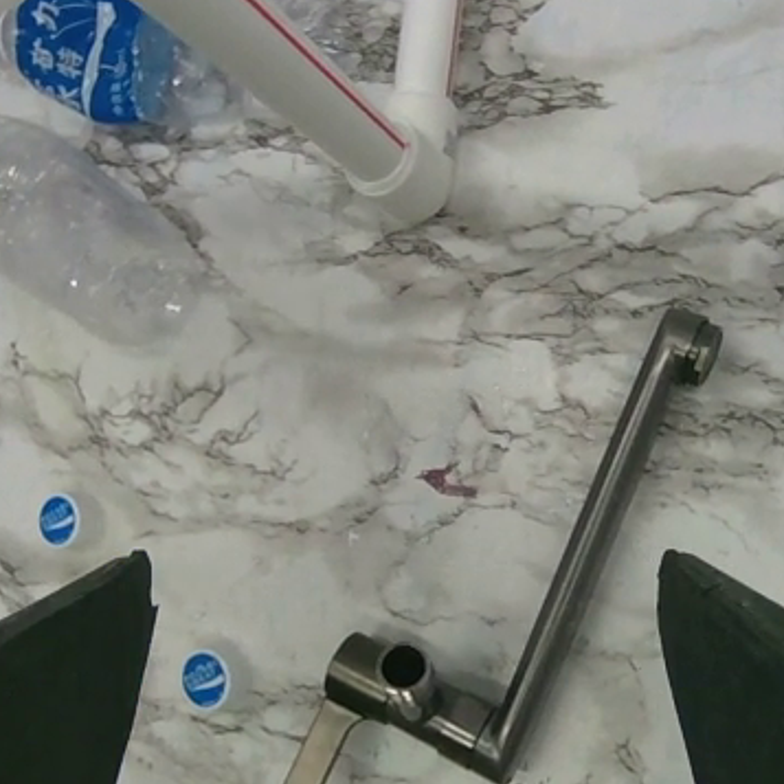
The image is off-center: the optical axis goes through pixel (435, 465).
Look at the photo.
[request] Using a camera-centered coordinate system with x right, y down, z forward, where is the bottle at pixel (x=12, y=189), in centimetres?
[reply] (-23.3, -15.2, 47.1)
